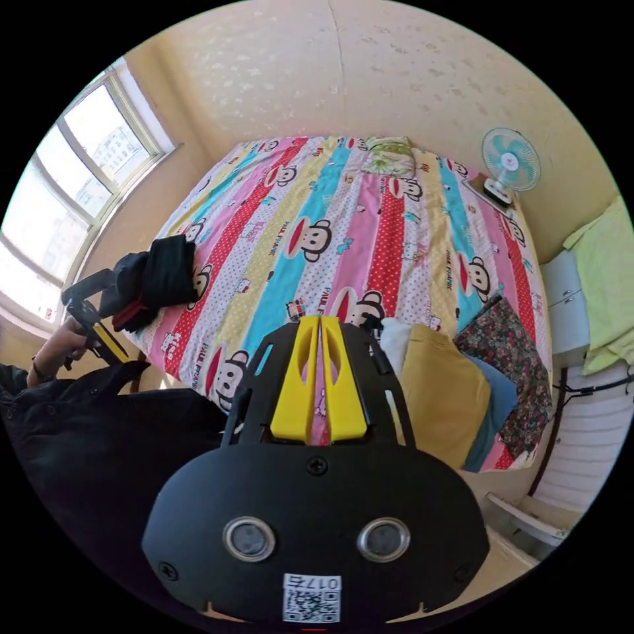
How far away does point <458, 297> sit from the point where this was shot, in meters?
I'd estimate 0.516 meters.
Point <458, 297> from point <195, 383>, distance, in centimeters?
Just about 94.0 centimeters.
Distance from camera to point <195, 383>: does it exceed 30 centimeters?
Yes.
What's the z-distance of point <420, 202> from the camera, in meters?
0.651 meters, roughly.
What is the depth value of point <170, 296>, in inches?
It's roughly 22.9 inches from the lens.
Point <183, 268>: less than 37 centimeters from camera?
No.
